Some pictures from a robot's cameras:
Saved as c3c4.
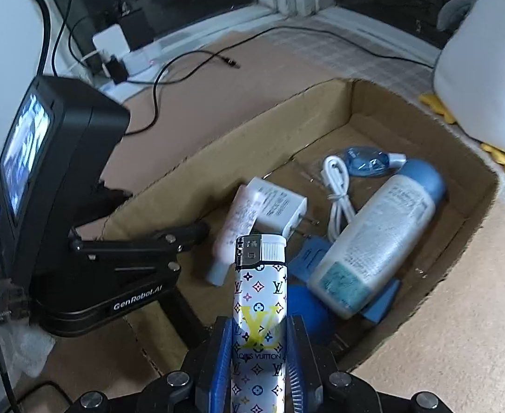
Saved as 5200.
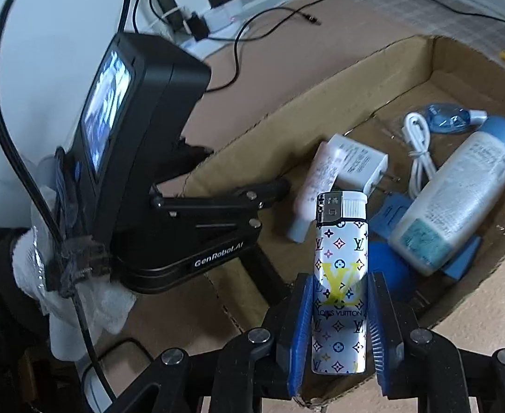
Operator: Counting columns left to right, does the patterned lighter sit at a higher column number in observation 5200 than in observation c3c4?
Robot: yes
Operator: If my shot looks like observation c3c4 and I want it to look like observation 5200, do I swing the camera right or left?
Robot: left
